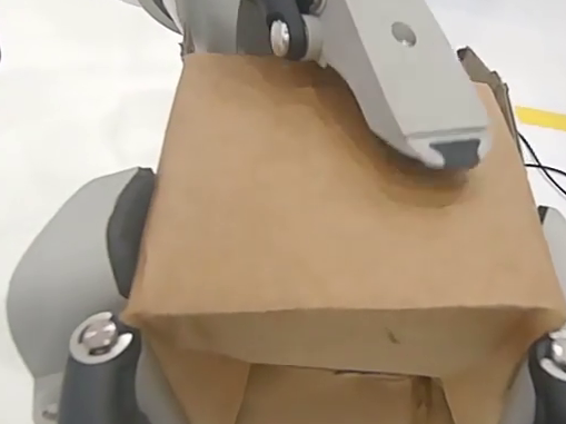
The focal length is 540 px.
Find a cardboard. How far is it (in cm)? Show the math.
Location: (338, 308)
Endpoints: (142, 244), (541, 335)
Size in the image = sqrt((541 - 142)**2 + (335 - 244)**2) = 409 px
True size ~ 7.3 cm
Distance = focal length * true size / size in the image = 540 * 7.3 / 409 = 9.6 cm
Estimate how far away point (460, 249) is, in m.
0.098
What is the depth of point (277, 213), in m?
0.101
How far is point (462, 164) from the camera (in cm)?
10.4
